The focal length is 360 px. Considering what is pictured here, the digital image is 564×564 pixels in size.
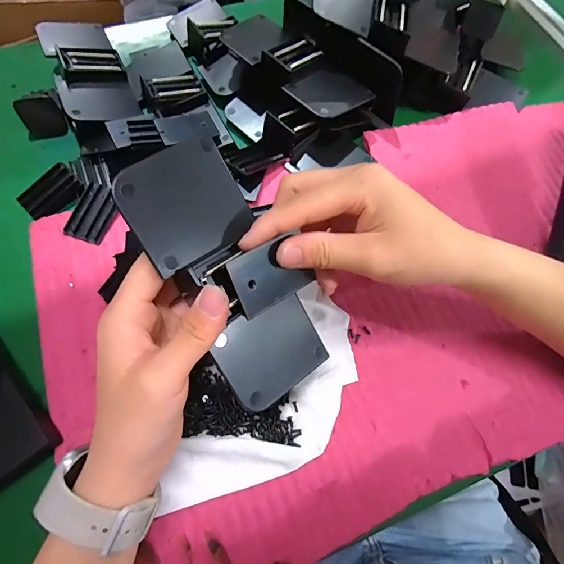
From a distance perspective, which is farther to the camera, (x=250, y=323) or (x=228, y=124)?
(x=228, y=124)

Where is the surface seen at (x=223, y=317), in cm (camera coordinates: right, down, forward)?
(-3.1, 1.9, 19.0)

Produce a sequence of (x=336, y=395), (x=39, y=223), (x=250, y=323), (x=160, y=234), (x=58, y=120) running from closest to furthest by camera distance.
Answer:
(x=160, y=234)
(x=250, y=323)
(x=336, y=395)
(x=39, y=223)
(x=58, y=120)

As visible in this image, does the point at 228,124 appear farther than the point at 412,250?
Yes

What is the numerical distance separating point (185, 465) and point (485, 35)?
0.52m

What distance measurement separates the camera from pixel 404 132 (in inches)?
15.37

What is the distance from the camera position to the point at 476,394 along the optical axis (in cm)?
28.5

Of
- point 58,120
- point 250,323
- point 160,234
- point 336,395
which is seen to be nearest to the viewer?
point 160,234

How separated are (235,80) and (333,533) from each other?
1.413ft

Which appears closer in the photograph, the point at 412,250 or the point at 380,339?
the point at 412,250

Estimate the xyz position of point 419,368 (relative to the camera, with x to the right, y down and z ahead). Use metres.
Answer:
(0.110, 0.070, 0.291)

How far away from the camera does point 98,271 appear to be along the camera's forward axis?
0.32 meters

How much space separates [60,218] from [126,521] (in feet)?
0.85

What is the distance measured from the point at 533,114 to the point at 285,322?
1.280 feet

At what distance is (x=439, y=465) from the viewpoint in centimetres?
26.4

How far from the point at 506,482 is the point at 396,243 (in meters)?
0.93

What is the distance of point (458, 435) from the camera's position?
272mm

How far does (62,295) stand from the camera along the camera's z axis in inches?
11.81

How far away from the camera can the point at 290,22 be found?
0.39 m

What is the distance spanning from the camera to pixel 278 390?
230 millimetres

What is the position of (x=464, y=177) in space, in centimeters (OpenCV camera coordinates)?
(18.5, -10.6, 36.9)

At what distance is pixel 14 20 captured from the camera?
1.04 m

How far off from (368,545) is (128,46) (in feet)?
2.08
